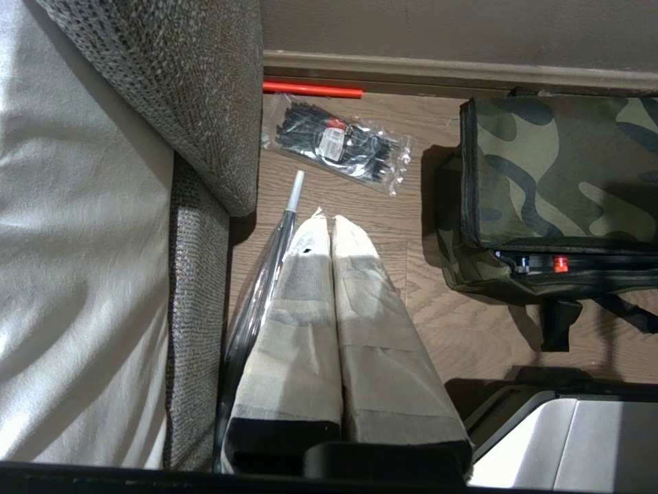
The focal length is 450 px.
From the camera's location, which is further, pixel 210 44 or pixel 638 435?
pixel 638 435

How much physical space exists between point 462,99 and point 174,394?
64.0 cm

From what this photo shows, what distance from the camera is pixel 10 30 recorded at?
5.90 inches

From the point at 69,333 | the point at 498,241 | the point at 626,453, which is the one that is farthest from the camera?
the point at 498,241

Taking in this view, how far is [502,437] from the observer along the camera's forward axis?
16.59 inches

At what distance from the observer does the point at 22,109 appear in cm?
15.9

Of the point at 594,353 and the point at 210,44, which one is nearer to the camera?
the point at 210,44

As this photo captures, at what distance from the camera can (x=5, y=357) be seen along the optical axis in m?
0.149

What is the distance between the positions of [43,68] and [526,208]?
0.511m

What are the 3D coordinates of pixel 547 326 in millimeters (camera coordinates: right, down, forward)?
(305, 112, 652)

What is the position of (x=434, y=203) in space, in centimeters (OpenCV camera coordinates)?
(16.1, -6.9, 71.7)

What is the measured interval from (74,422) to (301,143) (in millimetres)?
578

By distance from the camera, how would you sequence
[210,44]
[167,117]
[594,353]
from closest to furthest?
1. [167,117]
2. [210,44]
3. [594,353]

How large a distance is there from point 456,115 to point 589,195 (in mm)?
270

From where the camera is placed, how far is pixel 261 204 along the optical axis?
0.701m

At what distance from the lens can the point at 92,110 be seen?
0.202 metres

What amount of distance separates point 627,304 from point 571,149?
30.8 centimetres

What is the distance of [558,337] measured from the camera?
0.639 metres

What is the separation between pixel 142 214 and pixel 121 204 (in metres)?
0.031

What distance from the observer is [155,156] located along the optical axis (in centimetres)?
29.3

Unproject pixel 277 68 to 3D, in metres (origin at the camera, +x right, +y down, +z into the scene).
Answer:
(-0.083, -0.279, 0.686)

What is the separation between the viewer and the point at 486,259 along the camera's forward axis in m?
0.573

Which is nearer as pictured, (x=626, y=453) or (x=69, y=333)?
(x=69, y=333)
